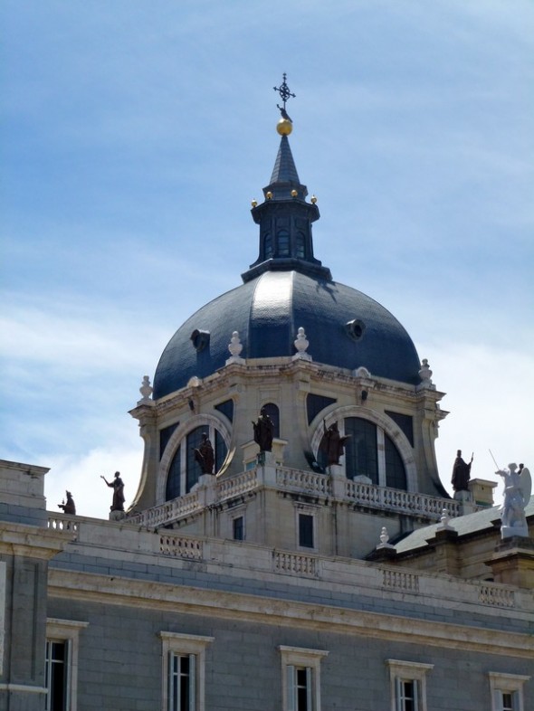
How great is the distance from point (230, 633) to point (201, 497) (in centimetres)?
3010

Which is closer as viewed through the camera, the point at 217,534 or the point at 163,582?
the point at 163,582

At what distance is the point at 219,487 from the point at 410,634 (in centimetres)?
2641

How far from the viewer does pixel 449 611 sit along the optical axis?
51.8 m

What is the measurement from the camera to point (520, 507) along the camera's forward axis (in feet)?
193

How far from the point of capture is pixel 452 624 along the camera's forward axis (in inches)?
2005

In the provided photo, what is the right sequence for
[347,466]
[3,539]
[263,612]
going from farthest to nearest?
[347,466]
[263,612]
[3,539]

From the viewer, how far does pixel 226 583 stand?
1832 inches

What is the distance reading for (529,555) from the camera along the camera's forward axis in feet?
187

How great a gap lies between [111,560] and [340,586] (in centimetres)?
829

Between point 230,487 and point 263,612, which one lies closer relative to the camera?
point 263,612

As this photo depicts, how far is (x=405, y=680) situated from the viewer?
163ft

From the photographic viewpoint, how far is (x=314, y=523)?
73.4m

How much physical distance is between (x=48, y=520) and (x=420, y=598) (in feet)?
46.1

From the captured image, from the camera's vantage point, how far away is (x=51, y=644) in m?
42.2

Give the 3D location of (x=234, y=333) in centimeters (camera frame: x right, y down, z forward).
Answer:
(-159, -110, 7975)

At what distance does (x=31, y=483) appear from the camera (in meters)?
41.0

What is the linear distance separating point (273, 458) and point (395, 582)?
885 inches

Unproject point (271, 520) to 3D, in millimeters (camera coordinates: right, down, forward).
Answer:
(221, 7330, 71562)

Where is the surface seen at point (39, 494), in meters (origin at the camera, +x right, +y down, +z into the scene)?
(-5.79, 3.53, 41.03)

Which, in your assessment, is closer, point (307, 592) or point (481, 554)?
point (307, 592)

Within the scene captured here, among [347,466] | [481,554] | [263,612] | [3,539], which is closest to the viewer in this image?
[3,539]

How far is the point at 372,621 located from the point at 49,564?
11.3m
